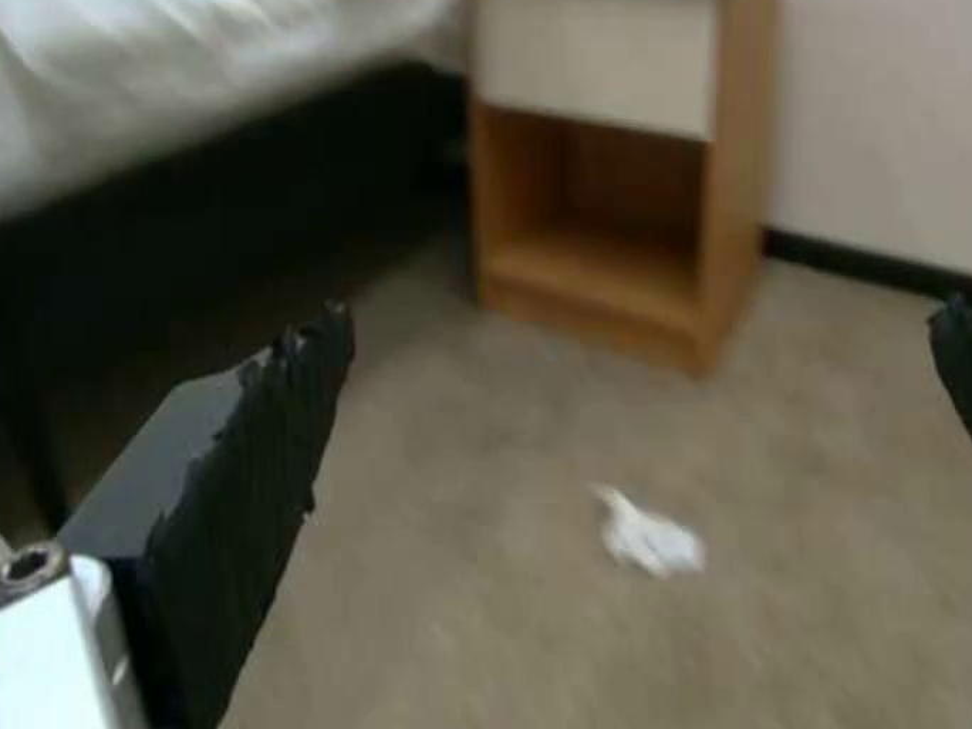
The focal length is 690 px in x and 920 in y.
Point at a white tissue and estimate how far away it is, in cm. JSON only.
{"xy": [648, 536], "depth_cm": 77.0}
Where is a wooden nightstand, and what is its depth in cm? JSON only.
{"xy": [608, 148], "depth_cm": 129.5}
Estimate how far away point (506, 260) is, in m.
1.151
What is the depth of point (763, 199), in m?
1.239
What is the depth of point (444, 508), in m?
0.821
